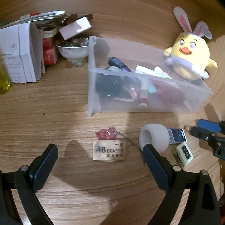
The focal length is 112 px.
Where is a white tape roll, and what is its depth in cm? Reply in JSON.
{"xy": [154, 137], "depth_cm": 11.4}
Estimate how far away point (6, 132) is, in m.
0.132
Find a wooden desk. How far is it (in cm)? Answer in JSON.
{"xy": [27, 124], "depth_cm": 14.7}
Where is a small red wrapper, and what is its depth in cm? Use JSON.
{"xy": [106, 133], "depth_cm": 14.5}
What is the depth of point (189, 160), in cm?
11.5
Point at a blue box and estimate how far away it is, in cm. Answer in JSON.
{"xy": [177, 136], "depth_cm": 15.0}
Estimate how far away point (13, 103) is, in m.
0.167
